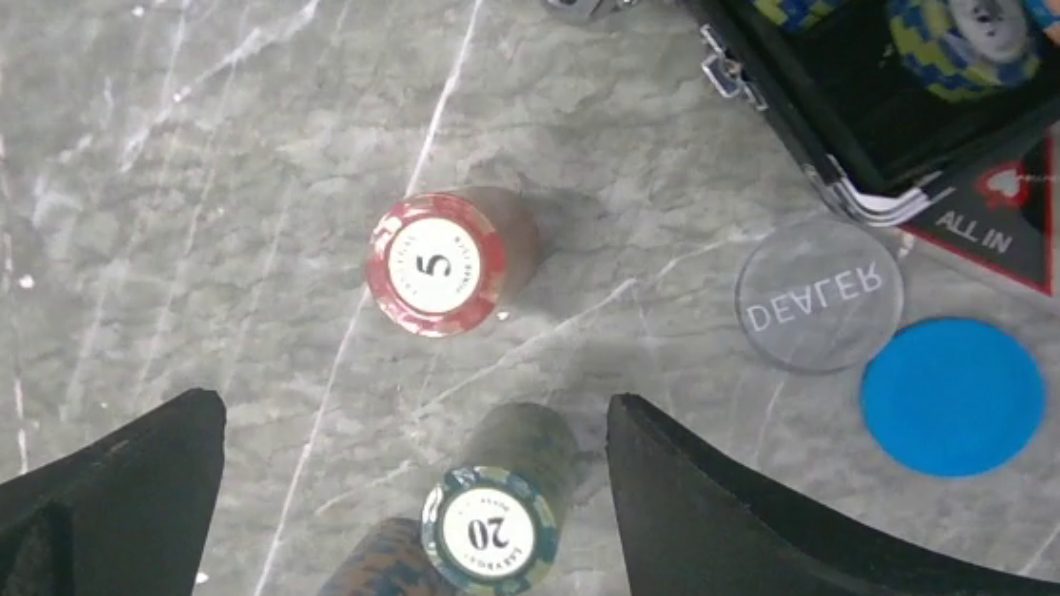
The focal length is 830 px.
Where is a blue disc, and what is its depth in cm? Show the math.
Location: (950, 398)
Opposite edges: (893, 457), (1013, 338)
Span in the image = √((1013 - 893)² + (457 - 338)²) = 169 px
True span ≈ 5.0 cm
Distance = focal length · true span / span in the image = 830 · 5.0 / 169 = 24.6 cm
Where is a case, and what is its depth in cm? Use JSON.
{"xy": [872, 134], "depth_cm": 22.4}
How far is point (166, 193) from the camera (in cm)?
32.1
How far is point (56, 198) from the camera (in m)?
0.335
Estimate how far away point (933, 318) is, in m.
0.253
